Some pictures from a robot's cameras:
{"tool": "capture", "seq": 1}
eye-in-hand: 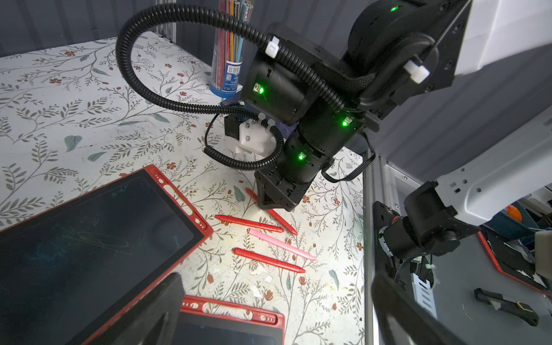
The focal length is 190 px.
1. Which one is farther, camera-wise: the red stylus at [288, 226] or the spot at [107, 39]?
That's the spot at [107, 39].
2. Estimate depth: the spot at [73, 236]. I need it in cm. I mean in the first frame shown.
Roughly 21.6 centimetres from the viewpoint.
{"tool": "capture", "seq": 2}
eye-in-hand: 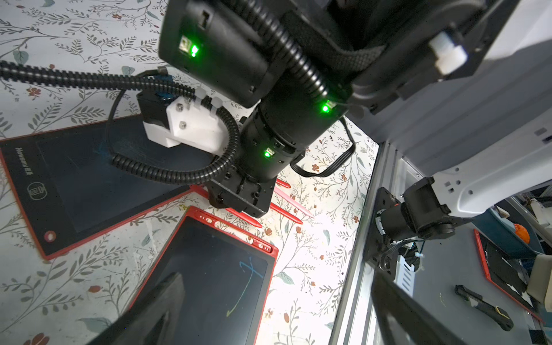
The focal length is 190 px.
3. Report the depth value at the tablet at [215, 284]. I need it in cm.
Roughly 23.9 centimetres.
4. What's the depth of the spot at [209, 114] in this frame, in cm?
The spot at [209, 114] sits about 17.9 centimetres away.
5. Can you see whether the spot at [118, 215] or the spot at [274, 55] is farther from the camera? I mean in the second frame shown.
The spot at [118, 215] is the more distant one.
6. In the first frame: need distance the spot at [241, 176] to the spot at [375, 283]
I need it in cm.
I'd say 29.4 centimetres.
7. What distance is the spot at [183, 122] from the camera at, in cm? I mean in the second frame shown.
Depth: 17.9 centimetres.
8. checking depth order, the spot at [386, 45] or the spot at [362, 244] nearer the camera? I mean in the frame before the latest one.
The spot at [386, 45] is in front.
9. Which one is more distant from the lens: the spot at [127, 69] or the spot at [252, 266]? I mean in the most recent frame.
The spot at [127, 69].
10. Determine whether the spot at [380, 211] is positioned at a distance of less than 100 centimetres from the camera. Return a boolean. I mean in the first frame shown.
true
